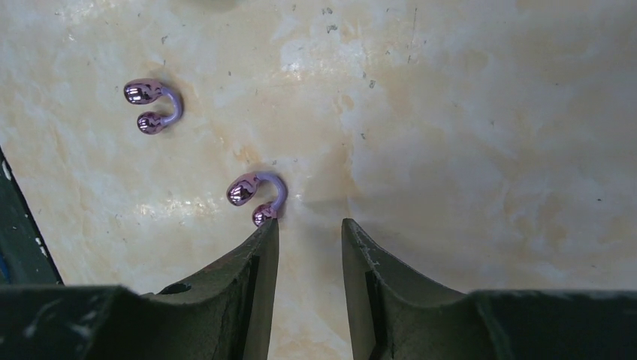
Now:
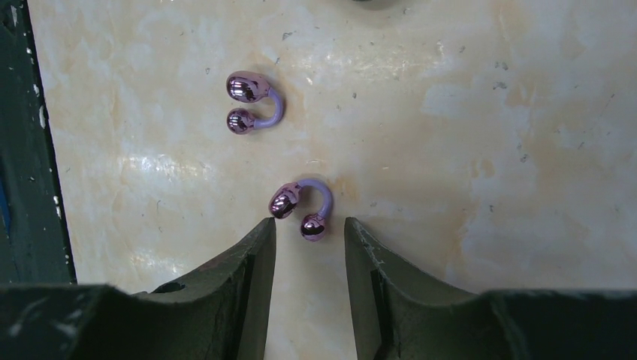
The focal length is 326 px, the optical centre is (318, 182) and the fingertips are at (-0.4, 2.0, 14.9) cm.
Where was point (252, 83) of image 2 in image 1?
[145, 86]
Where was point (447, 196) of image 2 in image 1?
[326, 136]
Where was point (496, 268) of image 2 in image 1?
[388, 189]
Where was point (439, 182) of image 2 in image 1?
[316, 127]
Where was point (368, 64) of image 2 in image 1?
[231, 43]
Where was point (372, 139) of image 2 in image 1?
[255, 106]
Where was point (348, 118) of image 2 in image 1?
[232, 94]
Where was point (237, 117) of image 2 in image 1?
[145, 119]
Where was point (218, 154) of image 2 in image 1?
[146, 158]
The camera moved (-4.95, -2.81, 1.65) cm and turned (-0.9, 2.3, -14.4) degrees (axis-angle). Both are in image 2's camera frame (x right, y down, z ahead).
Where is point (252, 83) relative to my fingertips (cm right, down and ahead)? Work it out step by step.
Same point in image 1: (145, 86)
Lens distortion: small
Corrected for the turn = (145, 86) rotated by (0.9, -2.3, 14.4) degrees = (158, 36)
Parallax in x = 158 - 252 = -94 px
Pixels from centre = 158 - 318 = -160 px
Depth = (focal length * move right - pixels from centre * move ahead) / parallax = (326 * (-4.95) - (-160) * 1.65) / (-94) = (-1613.7 - (-264)) / (-94) = -1349.7 / (-94) = 14.4 cm
Right of the camera = (x - centre x) * depth / focal length = (252 - 318) * 14.4 / 326 = -2.9 cm
Down from the camera = (y - centre y) * depth / focal length = (83 - 182) * 14.4 / 326 = -4.4 cm
From the fingertips = (right, down, depth) - fingertips = (-2.9, -4.4, 14.4) - (-0.4, 2.0, 14.9) = (-2.5, -6.4, -0.5) cm
Between the fingers? no
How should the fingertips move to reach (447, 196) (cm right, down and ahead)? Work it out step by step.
Same point in image 1: (326, 136)
Lens distortion: small
Corrected for the turn = (326, 136) rotated by (0.9, -2.3, 14.4) degrees = (325, 133)
Parallax in x = 325 - 447 = -122 px
Pixels from centre = 325 - 318 = 7 px
Depth = (focal length * move right - pixels from centre * move ahead) / parallax = (326 * (-4.95) - 7 * 1.65) / (-122) = (-1613.7 - 11.55) / (-122) = -1625.25 / (-122) = 13.3 cm
Right of the camera = (x - centre x) * depth / focal length = (447 - 318) * 13.3 / 326 = 5.3 cm
Down from the camera = (y - centre y) * depth / focal length = (196 - 182) * 13.3 / 326 = 0.6 cm
From the fingertips = (right, down, depth) - fingertips = (5.3, 0.6, 13.3) - (-0.4, 2.0, 14.9) = (5.7, -1.4, -1.6) cm
Between the fingers? no
